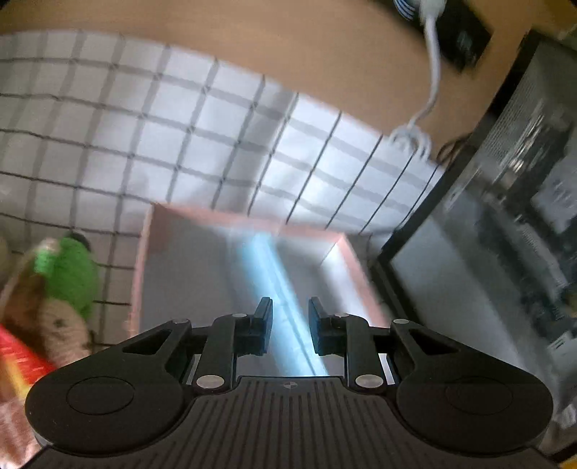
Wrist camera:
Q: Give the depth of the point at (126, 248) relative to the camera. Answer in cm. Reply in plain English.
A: Looking through the camera, the point at (126, 248) is about 22.0 cm away.
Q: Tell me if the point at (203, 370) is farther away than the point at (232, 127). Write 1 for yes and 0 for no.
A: 0
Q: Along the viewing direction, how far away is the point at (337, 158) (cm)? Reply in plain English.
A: The point at (337, 158) is at a depth of 26.3 cm.
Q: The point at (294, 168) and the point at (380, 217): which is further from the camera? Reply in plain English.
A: In this photo, of the point at (294, 168) and the point at (380, 217), the more distant one is the point at (380, 217).
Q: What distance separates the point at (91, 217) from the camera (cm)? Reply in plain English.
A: The point at (91, 217) sits 19.7 cm from the camera.
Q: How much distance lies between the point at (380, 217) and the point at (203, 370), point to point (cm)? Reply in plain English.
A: The vector from the point at (380, 217) to the point at (203, 370) has a length of 30.0 cm.
